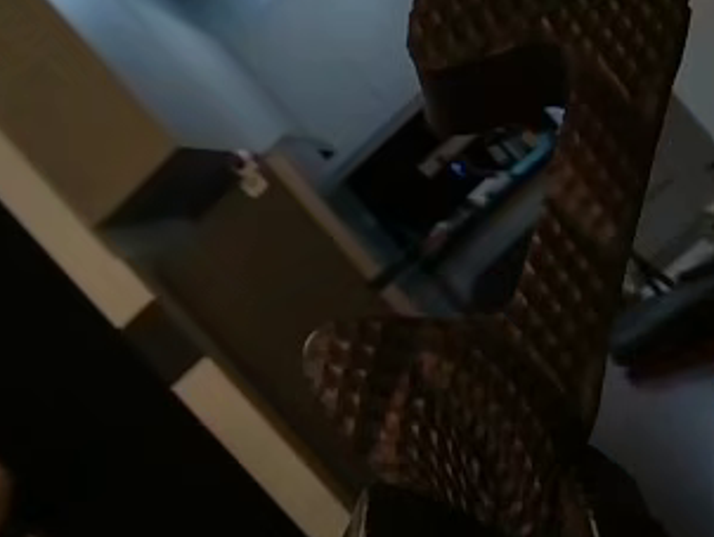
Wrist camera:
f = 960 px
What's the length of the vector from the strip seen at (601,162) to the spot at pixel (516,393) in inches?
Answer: ~1.1 inches
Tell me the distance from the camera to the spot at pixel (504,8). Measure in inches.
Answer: ~4.6 inches
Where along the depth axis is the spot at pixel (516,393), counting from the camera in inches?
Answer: ~3.8 inches
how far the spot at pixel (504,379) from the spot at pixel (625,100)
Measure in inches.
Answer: ~1.4 inches
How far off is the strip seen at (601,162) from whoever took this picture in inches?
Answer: ~4.1 inches
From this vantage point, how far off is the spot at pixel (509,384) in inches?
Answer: ~3.8 inches
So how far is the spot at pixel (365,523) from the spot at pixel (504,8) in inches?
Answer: ~2.5 inches
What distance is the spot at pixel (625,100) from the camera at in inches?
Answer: ~4.2 inches
